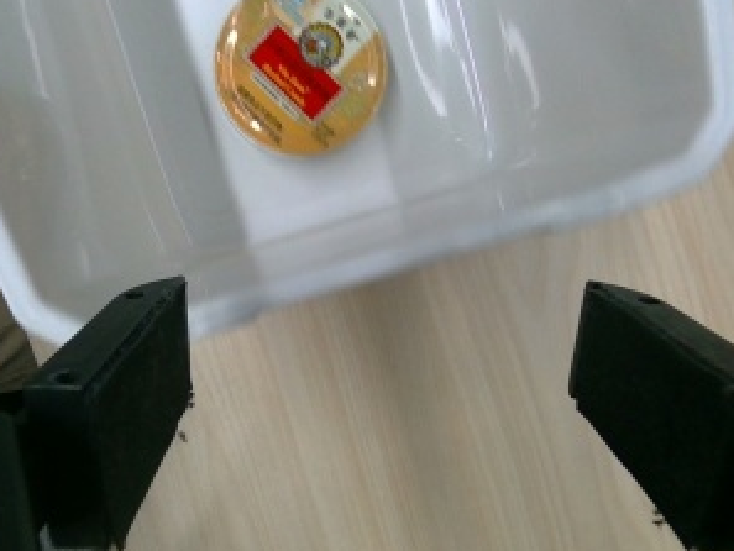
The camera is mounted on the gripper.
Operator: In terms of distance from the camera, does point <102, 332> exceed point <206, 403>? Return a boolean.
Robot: false
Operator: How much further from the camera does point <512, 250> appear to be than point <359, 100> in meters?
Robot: Around 0.049 meters, I think.
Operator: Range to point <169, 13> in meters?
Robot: 0.228 meters from the camera.
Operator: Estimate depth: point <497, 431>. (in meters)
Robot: Around 0.279 meters.
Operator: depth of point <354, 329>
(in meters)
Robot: It's roughly 0.261 meters from the lens.
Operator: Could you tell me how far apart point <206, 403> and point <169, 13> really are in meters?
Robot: About 0.181 meters apart.
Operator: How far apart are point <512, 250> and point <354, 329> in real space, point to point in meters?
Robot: Looks like 0.086 meters.
